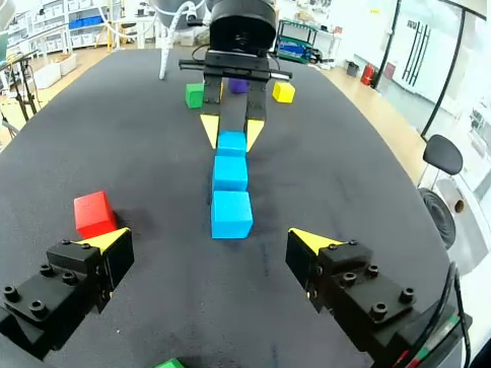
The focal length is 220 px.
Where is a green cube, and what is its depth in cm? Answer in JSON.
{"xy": [194, 88], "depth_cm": 32.0}
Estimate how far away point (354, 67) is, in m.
3.578
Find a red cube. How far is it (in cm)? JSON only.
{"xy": [92, 210], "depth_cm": 14.3}
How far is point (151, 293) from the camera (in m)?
0.130
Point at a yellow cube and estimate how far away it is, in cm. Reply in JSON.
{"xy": [284, 90], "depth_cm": 37.0}
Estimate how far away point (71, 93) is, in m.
0.351
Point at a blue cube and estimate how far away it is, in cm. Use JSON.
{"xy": [232, 219], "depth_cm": 15.7}
